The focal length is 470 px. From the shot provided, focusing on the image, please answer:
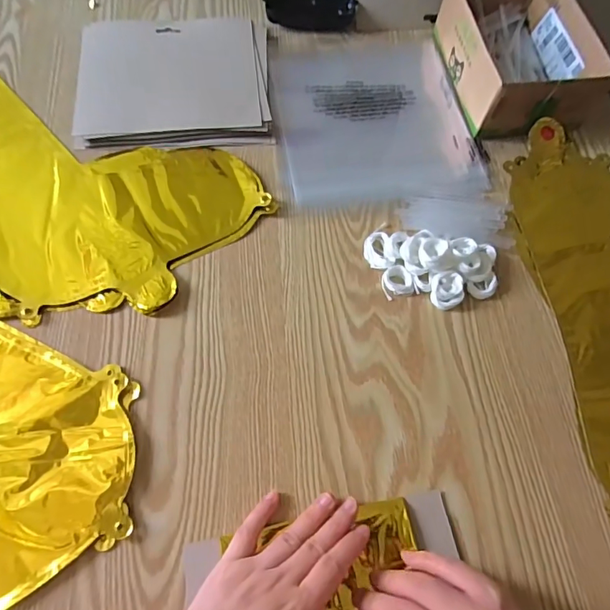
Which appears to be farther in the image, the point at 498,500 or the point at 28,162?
the point at 28,162

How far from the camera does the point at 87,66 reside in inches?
20.79

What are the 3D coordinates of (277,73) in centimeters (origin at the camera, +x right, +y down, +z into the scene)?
(-3.2, -26.9, 55.0)

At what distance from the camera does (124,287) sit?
418 mm

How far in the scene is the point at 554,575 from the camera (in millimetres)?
339

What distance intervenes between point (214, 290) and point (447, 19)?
434 millimetres

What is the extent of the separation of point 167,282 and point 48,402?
0.135m

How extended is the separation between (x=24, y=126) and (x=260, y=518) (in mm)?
468

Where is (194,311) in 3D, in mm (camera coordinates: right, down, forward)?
(-99, 6, 417)

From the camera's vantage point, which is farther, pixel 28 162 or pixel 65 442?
pixel 28 162

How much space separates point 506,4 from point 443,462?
56.2 centimetres

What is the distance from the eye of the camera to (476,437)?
0.380 meters

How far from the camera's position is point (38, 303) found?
16.12 inches

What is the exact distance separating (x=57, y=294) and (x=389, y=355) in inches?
11.71

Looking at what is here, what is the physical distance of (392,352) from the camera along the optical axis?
1.336ft

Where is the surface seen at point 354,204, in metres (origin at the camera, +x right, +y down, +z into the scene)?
(0.050, -0.102, 0.479)

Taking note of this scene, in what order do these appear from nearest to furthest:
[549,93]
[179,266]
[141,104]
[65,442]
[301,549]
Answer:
1. [301,549]
2. [65,442]
3. [179,266]
4. [549,93]
5. [141,104]

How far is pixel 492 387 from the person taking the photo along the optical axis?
39.9cm

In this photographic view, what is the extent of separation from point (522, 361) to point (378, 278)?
0.145 meters

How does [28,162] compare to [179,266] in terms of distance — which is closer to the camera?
[179,266]

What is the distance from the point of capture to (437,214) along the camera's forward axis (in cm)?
46.8

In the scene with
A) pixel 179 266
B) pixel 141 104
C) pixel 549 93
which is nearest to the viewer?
pixel 179 266

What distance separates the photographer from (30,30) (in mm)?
572
